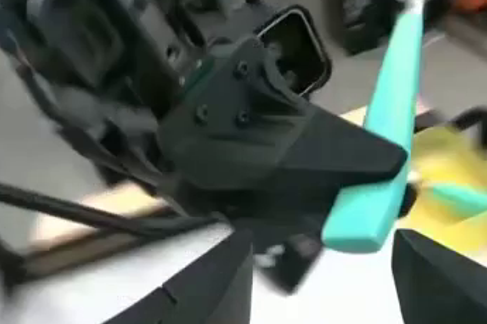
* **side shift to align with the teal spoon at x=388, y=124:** Right by 27 mm.
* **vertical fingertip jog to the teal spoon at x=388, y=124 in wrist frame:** Up by 16 mm.
